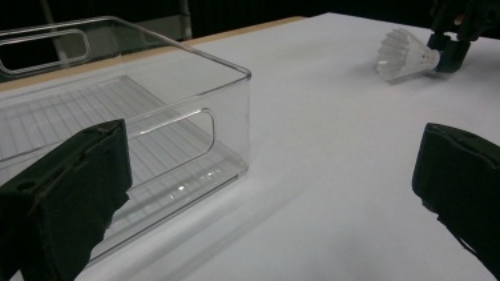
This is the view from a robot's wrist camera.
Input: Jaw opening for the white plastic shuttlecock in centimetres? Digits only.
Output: 5.9
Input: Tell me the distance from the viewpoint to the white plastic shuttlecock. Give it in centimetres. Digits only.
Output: 35.2
